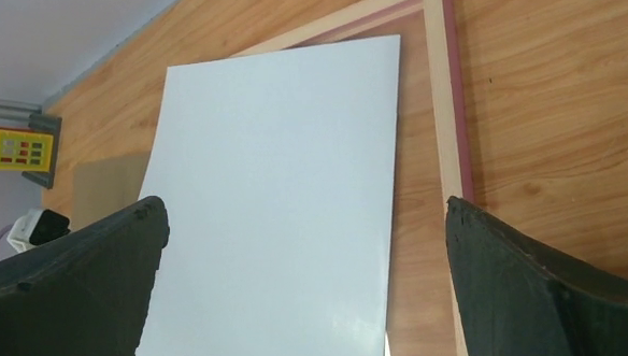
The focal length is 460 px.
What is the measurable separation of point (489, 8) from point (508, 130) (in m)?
0.091

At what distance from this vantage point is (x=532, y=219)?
0.303m

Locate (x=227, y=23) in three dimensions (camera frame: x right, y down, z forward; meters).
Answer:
(-0.099, -0.178, 0.523)

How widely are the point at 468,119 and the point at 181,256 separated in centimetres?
35.0

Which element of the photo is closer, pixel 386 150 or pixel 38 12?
pixel 386 150

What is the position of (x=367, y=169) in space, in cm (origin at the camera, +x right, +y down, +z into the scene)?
(4.5, -0.8, 39.0)

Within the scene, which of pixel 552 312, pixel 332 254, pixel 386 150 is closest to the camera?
pixel 552 312

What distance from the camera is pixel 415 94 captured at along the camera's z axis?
36.2cm

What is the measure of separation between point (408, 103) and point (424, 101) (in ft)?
0.047

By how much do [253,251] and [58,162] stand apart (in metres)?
0.536

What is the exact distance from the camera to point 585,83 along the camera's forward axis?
28.5 centimetres

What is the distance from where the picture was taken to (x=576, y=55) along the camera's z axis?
0.288 meters

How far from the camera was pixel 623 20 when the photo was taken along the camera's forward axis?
0.272 m

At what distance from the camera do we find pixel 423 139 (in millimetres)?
357

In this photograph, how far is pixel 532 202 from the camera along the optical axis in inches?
11.93

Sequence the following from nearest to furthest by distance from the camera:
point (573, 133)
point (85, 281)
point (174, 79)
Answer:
1. point (85, 281)
2. point (573, 133)
3. point (174, 79)

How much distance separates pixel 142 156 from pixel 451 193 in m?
0.448

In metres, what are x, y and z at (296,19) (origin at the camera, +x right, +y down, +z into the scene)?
(-0.018, -0.157, 0.452)

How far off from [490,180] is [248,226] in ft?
0.806

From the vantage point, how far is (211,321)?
1.612 feet

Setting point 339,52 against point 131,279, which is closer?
point 131,279

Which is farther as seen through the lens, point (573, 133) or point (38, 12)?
point (38, 12)

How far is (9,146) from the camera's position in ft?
2.508
